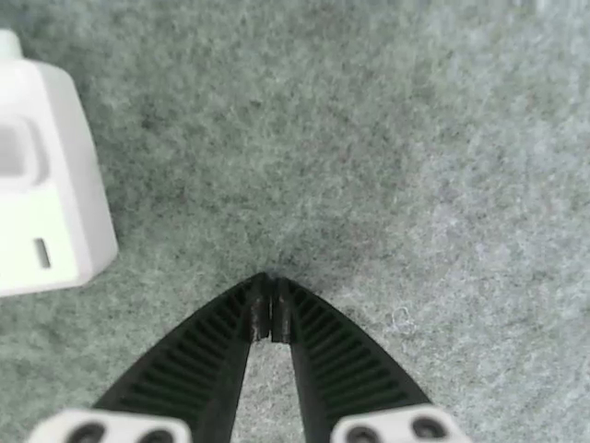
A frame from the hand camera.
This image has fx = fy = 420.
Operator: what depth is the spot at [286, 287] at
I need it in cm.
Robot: 12.4cm
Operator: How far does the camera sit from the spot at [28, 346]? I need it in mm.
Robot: 141mm
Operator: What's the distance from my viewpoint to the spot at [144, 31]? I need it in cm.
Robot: 12.2cm
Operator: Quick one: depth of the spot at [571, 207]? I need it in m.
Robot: 0.150m
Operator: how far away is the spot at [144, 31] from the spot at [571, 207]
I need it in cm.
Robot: 15.3cm
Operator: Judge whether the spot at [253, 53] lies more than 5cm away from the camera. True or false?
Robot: True
